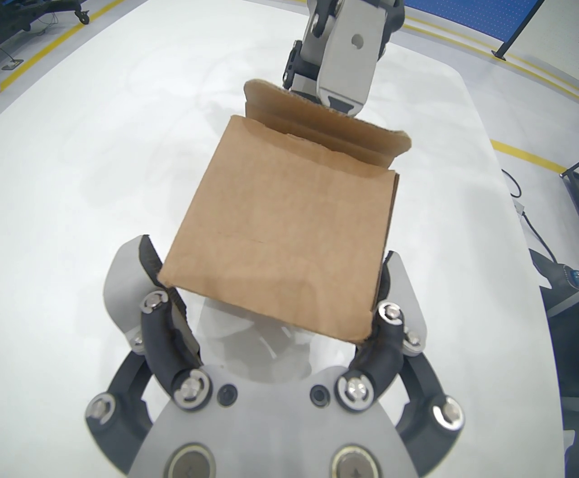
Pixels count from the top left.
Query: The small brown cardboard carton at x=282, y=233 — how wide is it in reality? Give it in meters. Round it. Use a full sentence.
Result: The true width of the small brown cardboard carton at x=282, y=233 is 0.09 m.
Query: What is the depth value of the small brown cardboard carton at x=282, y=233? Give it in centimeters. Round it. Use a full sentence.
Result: The z-distance from the camera to the small brown cardboard carton at x=282, y=233 is 9 cm.
